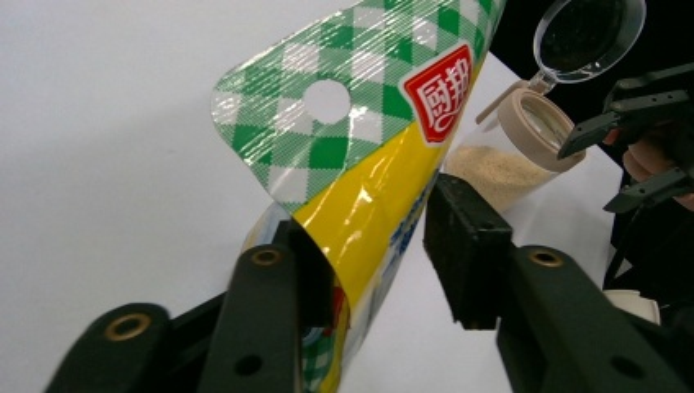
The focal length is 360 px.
> Is the separation between the point at [619, 375] and the camera under 11 centimetres? Write 1 for yes and 0 for no.
1
> I want to know how far the point at [110, 158] is from the camera. A rough figure will do. Spell it out.
Twenty-two centimetres.
> distance camera the point at [459, 333]
A rough figure will do. Spell it out.
Twenty-six centimetres.
> If you measured straight from the point at [462, 356] to the point at [110, 158] with a ruler, what would you get? A rough figure will do. Spell it out.
Twenty-seven centimetres.
> Is it more than 70 centimetres from the camera to the point at [544, 190]? Write 1 for yes and 0 for no.
0
> distance from camera to the point at [462, 356]? A rough figure will do. Spell it out.
Twenty-five centimetres.
> Tell me the distance from the viewpoint to the point at [585, 49]. A rough figure will do. Spell it out.
Thirty-one centimetres.
